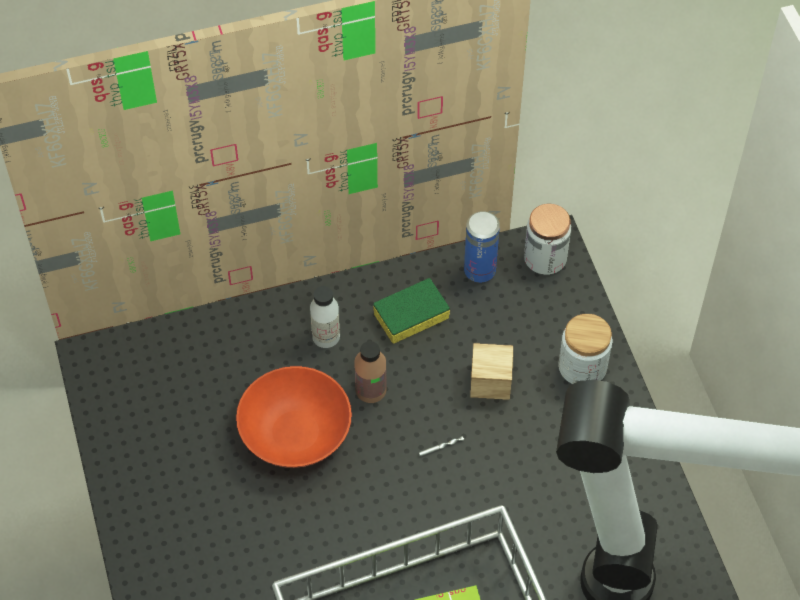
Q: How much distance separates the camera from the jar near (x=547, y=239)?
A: 9.3 ft
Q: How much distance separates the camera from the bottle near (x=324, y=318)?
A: 9.1 ft
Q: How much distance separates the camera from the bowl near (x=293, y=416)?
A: 9.1 ft
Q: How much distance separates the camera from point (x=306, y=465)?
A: 8.7 ft
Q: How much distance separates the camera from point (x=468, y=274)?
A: 9.5 ft
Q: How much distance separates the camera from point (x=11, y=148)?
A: 9.4 ft
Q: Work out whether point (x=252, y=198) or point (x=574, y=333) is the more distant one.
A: Point (x=252, y=198)
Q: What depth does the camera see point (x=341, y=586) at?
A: 8.5 ft
